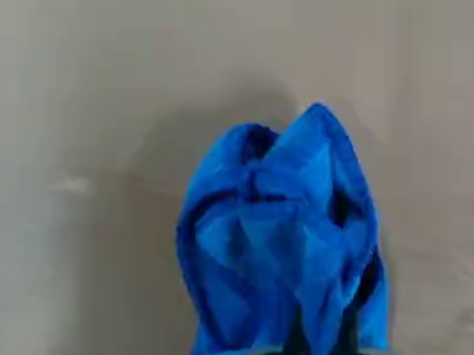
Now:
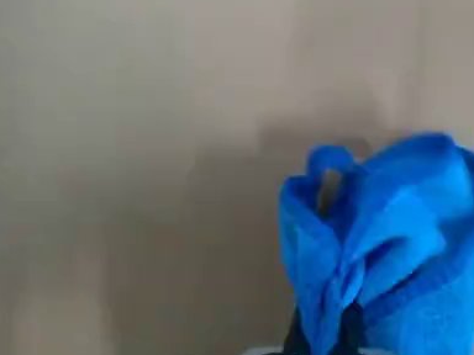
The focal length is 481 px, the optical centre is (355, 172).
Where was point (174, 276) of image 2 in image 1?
hidden
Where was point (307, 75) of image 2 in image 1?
[473, 44]
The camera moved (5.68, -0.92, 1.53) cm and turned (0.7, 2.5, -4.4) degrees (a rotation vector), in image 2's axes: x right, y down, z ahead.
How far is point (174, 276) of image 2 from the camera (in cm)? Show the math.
In image 1: hidden, so can't triangulate
Depth ≈ 16.6 cm
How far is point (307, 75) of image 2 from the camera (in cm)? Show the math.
In image 1: (473, 44)
Lens distortion: small
With the camera's turn undone = (473, 44) rotated by (-0.7, -2.5, 4.4) degrees = (460, 60)
Parallax in x = 460 - 307 = 153 px
Pixels from centre = 460 - 355 = 105 px
Depth = (focal length * move right - pixels from centre * move ahead) / parallax = (481 * 5.68 - 105 * 1.53) / 153 = (2732.08 - 160.65) / 153 = 2571.43 / 153 = 16.8 cm
